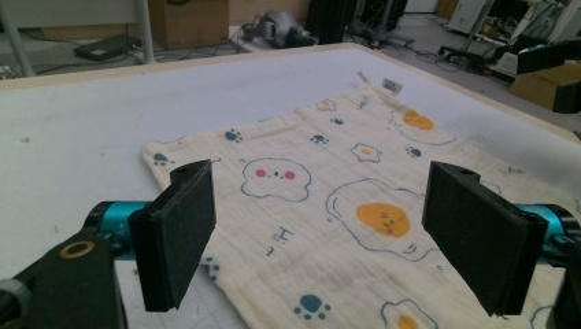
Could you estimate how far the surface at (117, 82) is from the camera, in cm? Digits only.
31.4

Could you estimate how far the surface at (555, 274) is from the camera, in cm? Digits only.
19.7

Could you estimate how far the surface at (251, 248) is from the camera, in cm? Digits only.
17.7

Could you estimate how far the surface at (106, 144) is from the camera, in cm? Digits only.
23.2

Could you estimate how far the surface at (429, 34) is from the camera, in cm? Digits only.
412.9

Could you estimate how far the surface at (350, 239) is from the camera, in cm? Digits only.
19.4

